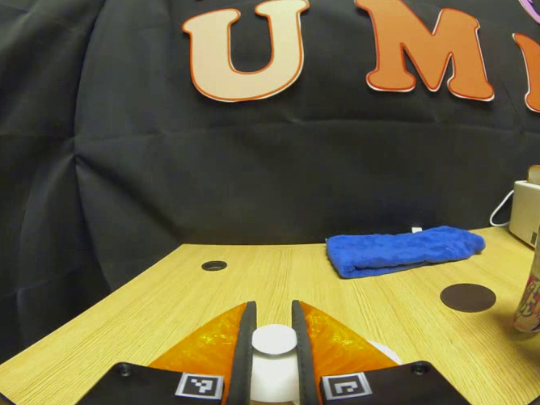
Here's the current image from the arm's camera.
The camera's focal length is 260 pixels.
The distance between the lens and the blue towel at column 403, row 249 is 46cm.
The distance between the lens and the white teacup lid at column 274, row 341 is 10cm.
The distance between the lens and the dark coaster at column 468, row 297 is 29cm.
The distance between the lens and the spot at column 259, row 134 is 57cm.
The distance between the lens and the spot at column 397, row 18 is 41cm.
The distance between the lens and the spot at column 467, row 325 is 23cm.
